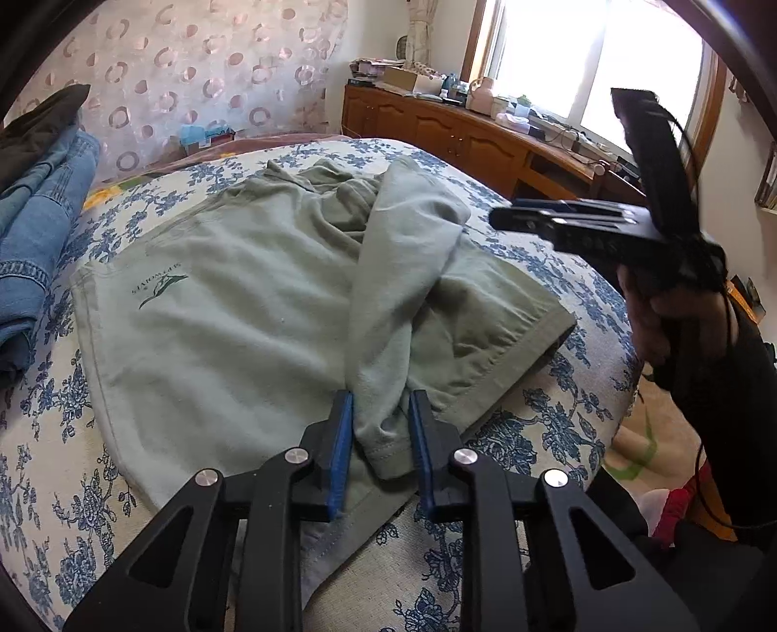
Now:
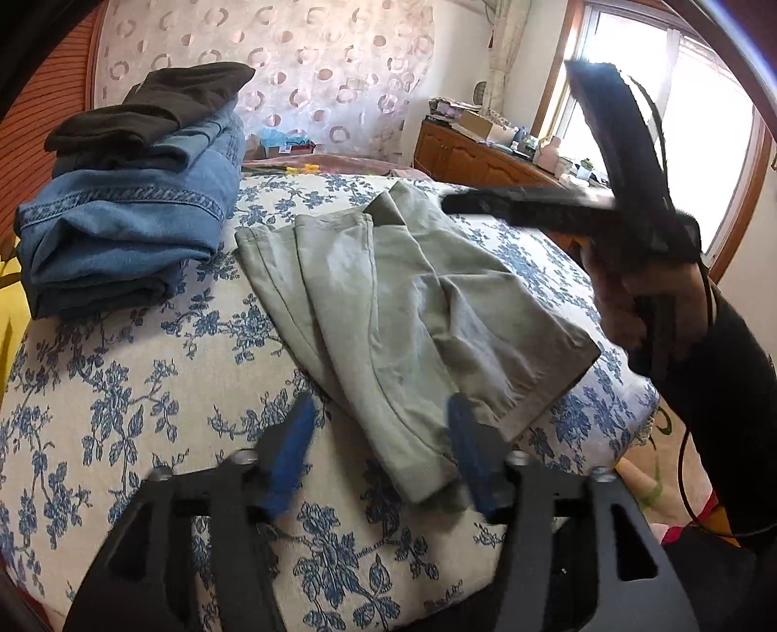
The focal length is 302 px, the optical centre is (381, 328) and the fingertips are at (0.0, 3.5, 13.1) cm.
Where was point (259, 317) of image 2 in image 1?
[80, 380]
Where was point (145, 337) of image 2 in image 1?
[13, 420]
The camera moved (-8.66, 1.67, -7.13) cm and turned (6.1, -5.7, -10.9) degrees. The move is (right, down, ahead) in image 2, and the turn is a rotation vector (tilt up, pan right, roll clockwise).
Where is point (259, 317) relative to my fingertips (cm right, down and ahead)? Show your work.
Match in image 1: (80, 380)
Lens distortion: too large to triangulate
Estimated depth ≈ 19.2 cm
Right of the camera ≈ -8.3 cm
Down from the camera ≈ -0.7 cm
From the fingertips = (right, down, depth) - fingertips = (-8.3, -0.7, 19.2) - (0.0, 3.5, 13.1) = (-8.3, -4.2, 6.1) cm
Between the fingers? no
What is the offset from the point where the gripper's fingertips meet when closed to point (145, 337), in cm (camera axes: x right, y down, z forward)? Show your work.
Match in image 1: (13, 420)
Lens distortion: too large to triangulate
Estimated depth ≈ 15.7 cm
Right of the camera ≈ -15.9 cm
Down from the camera ≈ 0.6 cm
From the fingertips = (right, down, depth) - fingertips = (-15.9, 0.6, 15.7) - (0.0, 3.5, 13.1) = (-15.9, -2.9, 2.6) cm
Between the fingers? no
